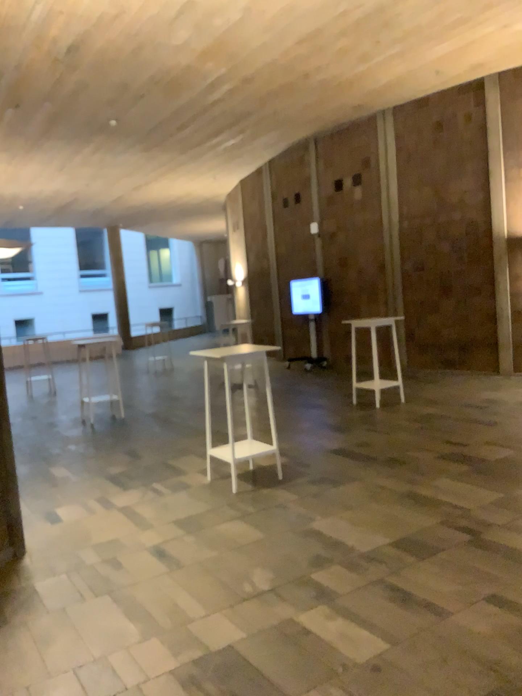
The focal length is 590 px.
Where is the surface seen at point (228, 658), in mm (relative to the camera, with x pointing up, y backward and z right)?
(-1425, -2627, -141)

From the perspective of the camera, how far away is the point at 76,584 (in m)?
3.46

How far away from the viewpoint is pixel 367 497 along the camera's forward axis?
14.6 feet

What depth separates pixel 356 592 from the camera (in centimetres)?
309

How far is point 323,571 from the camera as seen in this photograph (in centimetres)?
335

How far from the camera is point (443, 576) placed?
319cm

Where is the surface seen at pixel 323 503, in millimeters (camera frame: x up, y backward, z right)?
(-1225, -4410, 480)

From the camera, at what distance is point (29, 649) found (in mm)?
2840

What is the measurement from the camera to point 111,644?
2.83 metres

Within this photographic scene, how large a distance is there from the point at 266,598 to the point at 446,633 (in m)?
0.93

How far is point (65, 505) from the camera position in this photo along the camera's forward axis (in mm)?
4805

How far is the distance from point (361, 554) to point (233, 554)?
790 millimetres

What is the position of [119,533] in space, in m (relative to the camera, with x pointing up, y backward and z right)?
(-1.37, -4.17, -1.00)

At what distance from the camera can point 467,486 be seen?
4520 mm
